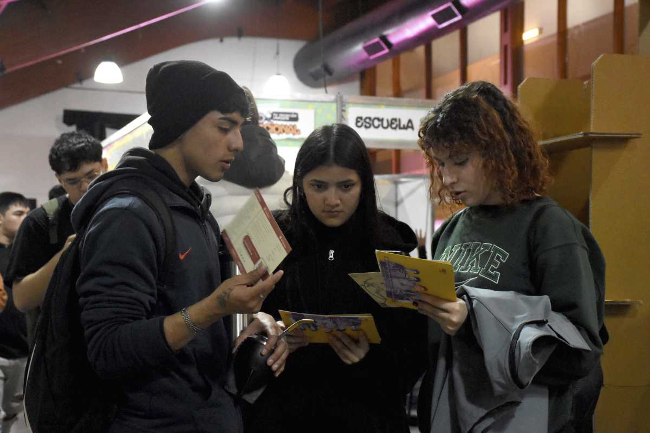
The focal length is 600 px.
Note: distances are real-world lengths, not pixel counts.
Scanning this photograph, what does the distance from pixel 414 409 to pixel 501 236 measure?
3870 mm

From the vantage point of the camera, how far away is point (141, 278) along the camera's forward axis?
1.27 m

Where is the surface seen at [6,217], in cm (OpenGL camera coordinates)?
(-246, -1, -466)

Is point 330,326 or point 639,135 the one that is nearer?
point 330,326

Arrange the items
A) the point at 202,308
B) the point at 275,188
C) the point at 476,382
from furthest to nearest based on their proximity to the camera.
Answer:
1. the point at 275,188
2. the point at 476,382
3. the point at 202,308

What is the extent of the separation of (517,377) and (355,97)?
4410 mm

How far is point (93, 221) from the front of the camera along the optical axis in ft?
4.31

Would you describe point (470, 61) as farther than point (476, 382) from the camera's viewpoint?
Yes

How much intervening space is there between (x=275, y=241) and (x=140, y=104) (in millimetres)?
9803

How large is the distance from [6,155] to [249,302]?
9.87m

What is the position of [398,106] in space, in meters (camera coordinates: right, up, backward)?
(0.71, 1.06, -5.84)

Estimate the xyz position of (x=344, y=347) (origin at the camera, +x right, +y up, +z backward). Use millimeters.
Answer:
(59, -401, -1846)

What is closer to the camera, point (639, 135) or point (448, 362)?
point (448, 362)

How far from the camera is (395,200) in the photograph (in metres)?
6.00

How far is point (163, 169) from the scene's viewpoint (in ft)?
4.70

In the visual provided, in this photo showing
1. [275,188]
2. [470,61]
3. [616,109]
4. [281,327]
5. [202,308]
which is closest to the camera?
[202,308]

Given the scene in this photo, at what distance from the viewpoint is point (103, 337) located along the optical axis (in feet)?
4.02

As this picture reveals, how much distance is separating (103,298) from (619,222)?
208cm

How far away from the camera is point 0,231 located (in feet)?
15.3

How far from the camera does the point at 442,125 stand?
1715mm

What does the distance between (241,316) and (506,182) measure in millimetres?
1120

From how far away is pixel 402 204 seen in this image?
595 centimetres

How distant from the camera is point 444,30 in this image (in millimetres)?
7395
